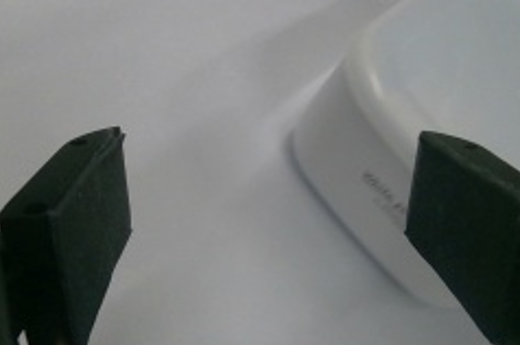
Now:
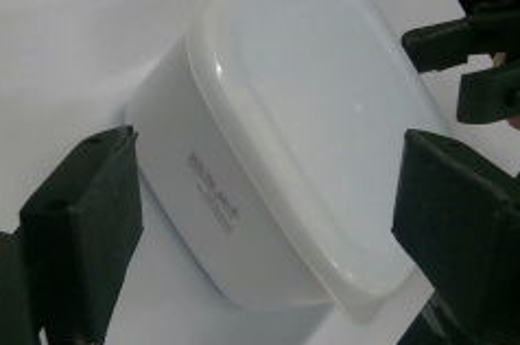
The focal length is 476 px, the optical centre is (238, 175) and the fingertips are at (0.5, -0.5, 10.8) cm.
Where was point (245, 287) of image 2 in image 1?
[432, 287]
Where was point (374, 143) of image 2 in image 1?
out of view
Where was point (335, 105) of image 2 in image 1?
[500, 100]
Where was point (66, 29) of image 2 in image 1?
[233, 73]
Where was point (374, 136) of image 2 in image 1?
out of view
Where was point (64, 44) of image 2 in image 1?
[233, 88]
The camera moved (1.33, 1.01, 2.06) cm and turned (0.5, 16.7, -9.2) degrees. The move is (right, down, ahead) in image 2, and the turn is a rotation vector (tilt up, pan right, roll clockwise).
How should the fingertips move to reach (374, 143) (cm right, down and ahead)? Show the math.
In image 1: out of view, so can't triangulate
Depth by eye ~ 17.6 cm
Right of the camera = (x - centre x) * depth / focal length = (374 - 238) * 17.6 / 476 = 5.0 cm
Down from the camera = (y - centre y) * depth / focal length = (143 - 175) * 17.6 / 476 = -1.2 cm
Offset = (right, down, depth) - fingertips = (5.0, -1.2, 17.6) - (0.5, -0.5, 10.8) = (4.5, -0.7, 6.8) cm
Would closing now pinch that exact spot? no
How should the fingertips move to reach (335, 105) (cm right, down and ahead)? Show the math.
In image 1: (500, 100)
Lens distortion: small
Corrected for the turn = (500, 100) rotated by (-0.5, -16.7, 9.2) degrees = (348, 140)
Shift in y = 140 - 105 = 35 px
Pixels from centre = 140 - 175 = -35 px
Depth = (focal length * move down - pixels from centre * move ahead) / shift = (476 * 1.01 - (-35) * 2.06) / 35 = (480.76 - (-72.1)) / 35 = 552.86 / 35 = 15.8 cm
Right of the camera = (x - centre x) * depth / focal length = (335 - 238) * 15.8 / 476 = 3.2 cm
Down from the camera = (y - centre y) * depth / focal length = (105 - 175) * 15.8 / 476 = -2.3 cm
Offset = (right, down, depth) - fingertips = (3.2, -2.3, 15.8) - (0.5, -0.5, 10.8) = (2.7, -1.8, 5.0) cm
Would closing now pinch that exact spot? no
